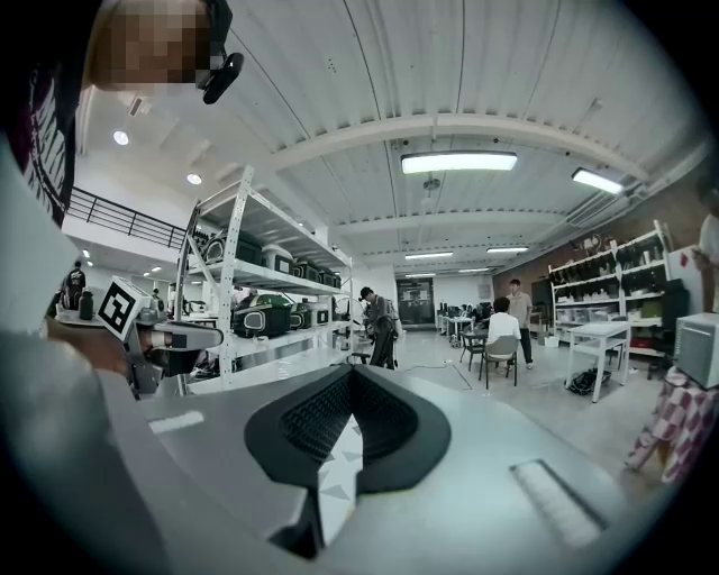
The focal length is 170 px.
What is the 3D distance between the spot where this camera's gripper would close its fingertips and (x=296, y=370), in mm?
1554

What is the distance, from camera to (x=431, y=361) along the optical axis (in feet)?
10.546

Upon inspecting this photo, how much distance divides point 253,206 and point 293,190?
141.4cm

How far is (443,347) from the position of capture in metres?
4.110

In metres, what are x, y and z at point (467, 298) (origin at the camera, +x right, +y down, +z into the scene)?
(3.439, 0.437, 4.824)

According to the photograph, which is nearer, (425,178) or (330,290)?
(330,290)

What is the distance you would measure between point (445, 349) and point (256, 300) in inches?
171.80

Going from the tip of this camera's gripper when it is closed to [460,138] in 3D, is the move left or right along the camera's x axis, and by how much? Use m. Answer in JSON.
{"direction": "right", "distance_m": 1.065}

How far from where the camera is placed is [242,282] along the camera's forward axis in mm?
1254

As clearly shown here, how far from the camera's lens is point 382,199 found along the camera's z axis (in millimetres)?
2531

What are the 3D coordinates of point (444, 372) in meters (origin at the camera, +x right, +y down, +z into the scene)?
(1.480, 1.530, 2.577)

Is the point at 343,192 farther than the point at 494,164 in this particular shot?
Yes

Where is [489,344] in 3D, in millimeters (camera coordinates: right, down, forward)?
(1786, 822, 1925)

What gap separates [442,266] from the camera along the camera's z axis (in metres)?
4.898

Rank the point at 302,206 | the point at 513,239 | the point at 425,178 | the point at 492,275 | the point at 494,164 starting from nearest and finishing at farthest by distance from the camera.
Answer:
the point at 494,164, the point at 425,178, the point at 302,206, the point at 513,239, the point at 492,275

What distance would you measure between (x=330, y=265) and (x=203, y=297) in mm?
5837

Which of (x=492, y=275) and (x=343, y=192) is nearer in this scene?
(x=343, y=192)

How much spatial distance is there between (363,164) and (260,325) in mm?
2037

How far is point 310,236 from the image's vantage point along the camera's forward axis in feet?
4.689

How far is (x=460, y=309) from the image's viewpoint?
4.843m

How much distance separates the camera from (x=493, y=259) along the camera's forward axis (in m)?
4.402

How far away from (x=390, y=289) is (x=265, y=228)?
4.262 metres

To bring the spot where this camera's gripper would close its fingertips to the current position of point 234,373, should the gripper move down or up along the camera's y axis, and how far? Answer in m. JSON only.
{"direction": "down", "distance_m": 0.671}

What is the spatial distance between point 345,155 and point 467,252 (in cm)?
430.5

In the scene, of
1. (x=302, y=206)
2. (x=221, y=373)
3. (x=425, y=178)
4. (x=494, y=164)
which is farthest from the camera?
(x=302, y=206)

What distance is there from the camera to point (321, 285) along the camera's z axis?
155.7 cm

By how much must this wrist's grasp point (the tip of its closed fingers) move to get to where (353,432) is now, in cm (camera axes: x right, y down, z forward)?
(-1.3, 47.4, 38.1)
